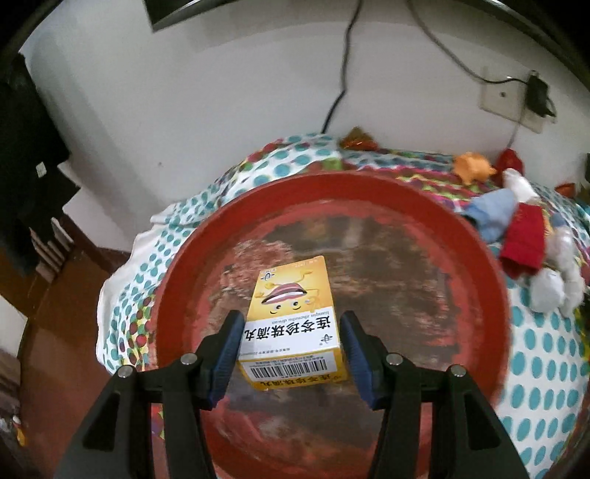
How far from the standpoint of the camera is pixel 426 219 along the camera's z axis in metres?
0.225

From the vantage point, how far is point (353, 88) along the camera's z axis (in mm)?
289

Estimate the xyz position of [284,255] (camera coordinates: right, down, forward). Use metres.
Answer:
(-0.007, 0.002, 0.241)

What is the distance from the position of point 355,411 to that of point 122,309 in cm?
46.0

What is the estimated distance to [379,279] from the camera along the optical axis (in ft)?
0.675

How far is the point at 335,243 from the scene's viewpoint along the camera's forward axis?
0.791ft

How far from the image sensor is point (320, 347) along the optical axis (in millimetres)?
89

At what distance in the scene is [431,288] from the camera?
0.616 feet

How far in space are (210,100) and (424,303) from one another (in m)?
0.484

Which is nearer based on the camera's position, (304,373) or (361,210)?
(304,373)

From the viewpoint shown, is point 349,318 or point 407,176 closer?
point 349,318

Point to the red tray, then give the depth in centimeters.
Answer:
(475, 242), 16.8 centimeters

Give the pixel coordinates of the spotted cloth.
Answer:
[535,354]

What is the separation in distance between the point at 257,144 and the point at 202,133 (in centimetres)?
13.3

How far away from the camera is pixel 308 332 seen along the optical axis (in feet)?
0.321

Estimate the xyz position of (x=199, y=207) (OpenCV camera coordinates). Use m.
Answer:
(-0.216, -0.109, 0.495)

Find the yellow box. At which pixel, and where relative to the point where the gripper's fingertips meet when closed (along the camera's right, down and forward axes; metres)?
(293, 324), offset (0.001, -0.001, -0.026)

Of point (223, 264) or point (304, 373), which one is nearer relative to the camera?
point (304, 373)

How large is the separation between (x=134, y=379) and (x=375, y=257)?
221mm

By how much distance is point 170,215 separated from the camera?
0.571m
